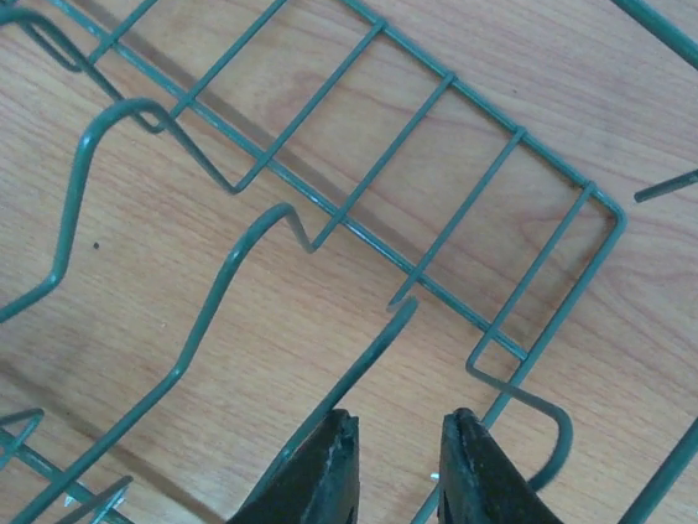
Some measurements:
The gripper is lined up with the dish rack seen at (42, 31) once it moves 118 mm to the left and 67 mm up.
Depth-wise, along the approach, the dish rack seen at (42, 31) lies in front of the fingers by 101 mm.
